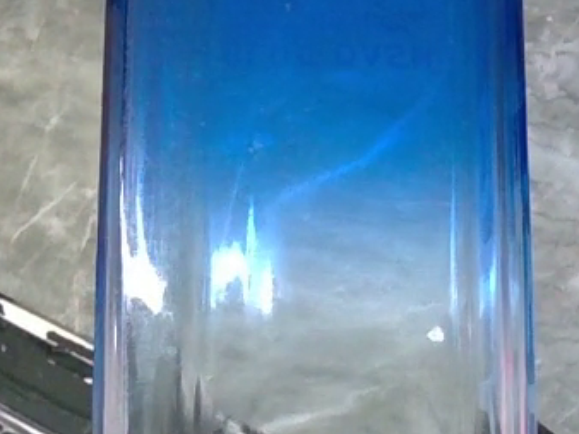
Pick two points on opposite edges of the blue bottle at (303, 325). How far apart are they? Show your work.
True size ≈ 5.7 cm
Edges: (98, 325), (530, 325)
Size in pixels = 530 - 98 = 432 px
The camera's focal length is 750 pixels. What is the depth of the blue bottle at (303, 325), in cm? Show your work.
Distance from the camera = focal length × true size / size in pixels = 750 × 5.7 / 432 = 9.9 cm
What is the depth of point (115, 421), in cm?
9.8
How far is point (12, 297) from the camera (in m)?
0.396
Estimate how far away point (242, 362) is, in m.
0.096
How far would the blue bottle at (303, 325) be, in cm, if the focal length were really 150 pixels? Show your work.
Distance from the camera = focal length × true size / size in pixels = 150 × 5.7 / 432 = 2.0 cm
